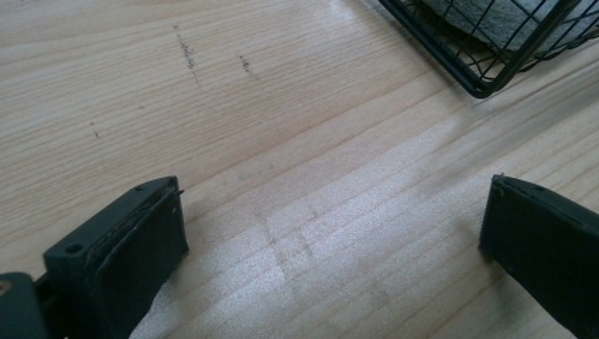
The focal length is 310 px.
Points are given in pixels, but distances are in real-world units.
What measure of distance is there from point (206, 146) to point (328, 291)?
0.220 feet

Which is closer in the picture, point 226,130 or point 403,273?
point 403,273

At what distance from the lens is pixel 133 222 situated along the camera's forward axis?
6.4 cm

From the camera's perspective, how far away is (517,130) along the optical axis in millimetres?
116

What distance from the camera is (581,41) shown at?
0.423 feet

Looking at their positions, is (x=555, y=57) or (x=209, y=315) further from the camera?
(x=555, y=57)

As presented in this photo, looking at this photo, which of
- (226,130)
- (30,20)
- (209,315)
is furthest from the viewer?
(30,20)

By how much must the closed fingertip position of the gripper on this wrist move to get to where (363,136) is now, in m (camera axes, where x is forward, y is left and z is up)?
(0.003, -0.015, 0.020)

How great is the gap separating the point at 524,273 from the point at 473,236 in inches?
0.96

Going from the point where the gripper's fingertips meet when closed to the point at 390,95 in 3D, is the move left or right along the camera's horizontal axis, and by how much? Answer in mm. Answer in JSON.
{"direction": "right", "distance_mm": 27}

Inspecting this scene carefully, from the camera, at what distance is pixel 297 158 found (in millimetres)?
112

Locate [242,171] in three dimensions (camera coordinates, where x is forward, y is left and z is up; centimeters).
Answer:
(11.0, 2.1, -0.1)

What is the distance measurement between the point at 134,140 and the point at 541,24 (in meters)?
0.137

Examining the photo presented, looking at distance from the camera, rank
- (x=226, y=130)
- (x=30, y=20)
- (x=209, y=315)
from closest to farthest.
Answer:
(x=209, y=315) < (x=226, y=130) < (x=30, y=20)

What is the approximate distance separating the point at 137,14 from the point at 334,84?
10.3 cm

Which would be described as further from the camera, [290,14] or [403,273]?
[290,14]

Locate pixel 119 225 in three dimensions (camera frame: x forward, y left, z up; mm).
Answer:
(61, 36, -11)

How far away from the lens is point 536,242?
0.070 meters

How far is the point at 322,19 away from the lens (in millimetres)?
146

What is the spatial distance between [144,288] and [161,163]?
0.055 metres

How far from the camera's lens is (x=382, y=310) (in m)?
0.089

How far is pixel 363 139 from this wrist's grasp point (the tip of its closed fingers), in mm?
24

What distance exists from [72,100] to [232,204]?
8.4 centimetres

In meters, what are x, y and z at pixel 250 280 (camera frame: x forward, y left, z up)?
(0.093, 0.015, -0.034)

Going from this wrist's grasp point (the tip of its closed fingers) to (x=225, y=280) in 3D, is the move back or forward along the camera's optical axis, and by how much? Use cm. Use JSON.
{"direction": "back", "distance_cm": 2.0}

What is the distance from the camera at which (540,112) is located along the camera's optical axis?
0.120 meters

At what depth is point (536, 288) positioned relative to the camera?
0.072 m
